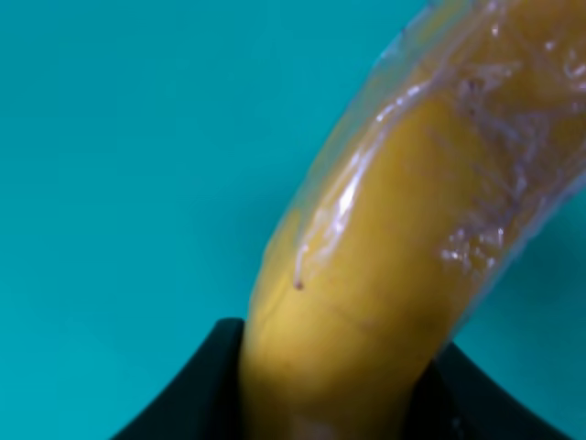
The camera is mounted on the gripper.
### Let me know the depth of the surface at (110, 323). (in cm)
27.9

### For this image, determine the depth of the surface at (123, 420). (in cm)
28.9

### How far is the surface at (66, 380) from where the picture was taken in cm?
28.0

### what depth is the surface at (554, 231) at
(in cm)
30.6

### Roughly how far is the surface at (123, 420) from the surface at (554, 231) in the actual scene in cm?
25.0

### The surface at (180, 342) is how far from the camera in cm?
28.6

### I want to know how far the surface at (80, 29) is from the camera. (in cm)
25.3

